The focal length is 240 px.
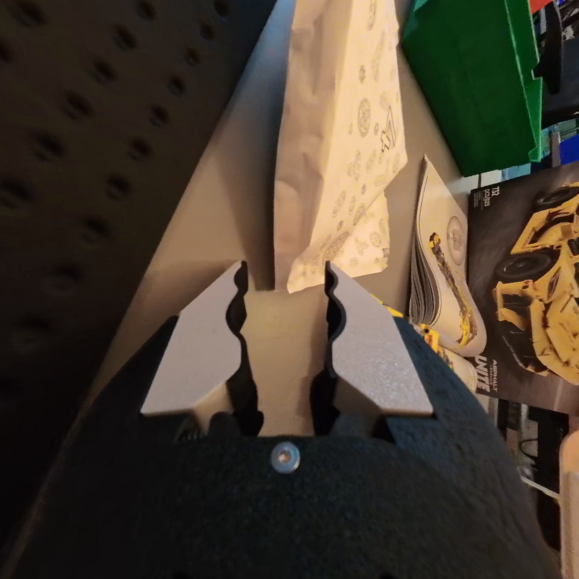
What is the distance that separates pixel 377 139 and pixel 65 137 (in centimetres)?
17.9

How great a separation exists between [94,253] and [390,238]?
0.281m

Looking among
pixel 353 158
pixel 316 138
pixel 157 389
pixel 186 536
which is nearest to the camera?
pixel 186 536

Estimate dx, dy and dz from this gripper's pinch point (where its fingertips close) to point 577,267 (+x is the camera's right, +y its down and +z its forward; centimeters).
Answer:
(42.2, -1.6, 20.3)

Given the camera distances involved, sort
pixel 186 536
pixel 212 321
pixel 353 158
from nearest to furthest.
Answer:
1. pixel 186 536
2. pixel 212 321
3. pixel 353 158

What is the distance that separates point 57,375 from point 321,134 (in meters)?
0.167

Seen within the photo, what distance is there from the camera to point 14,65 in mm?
89

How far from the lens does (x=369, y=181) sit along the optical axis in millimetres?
188

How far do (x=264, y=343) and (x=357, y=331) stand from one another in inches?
3.98

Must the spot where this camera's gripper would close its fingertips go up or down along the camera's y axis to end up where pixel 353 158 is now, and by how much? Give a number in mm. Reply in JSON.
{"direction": "up", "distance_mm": 71}

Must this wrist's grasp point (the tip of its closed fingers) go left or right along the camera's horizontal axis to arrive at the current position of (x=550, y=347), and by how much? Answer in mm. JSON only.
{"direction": "right", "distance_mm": 386}

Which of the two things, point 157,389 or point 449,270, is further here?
point 449,270

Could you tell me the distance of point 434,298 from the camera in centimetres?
28.2

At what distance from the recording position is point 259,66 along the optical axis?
182 millimetres

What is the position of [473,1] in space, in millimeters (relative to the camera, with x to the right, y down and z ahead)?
(203, -317, 267)

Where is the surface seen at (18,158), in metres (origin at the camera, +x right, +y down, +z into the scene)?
(-0.099, -0.048, 0.089)

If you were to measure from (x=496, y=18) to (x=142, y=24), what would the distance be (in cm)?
38.3

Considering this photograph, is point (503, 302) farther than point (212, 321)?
Yes

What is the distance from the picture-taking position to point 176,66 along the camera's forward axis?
0.125 m

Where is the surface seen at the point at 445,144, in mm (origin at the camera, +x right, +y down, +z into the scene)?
(270, -250, 420)

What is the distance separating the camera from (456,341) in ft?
1.071

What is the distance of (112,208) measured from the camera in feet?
0.351

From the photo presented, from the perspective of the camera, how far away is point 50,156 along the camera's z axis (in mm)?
94

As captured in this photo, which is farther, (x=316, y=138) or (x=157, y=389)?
(x=316, y=138)

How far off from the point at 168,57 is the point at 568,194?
1.834 ft

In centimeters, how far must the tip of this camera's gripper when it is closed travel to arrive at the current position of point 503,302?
44.4

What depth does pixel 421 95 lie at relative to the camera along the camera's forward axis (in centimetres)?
36.3
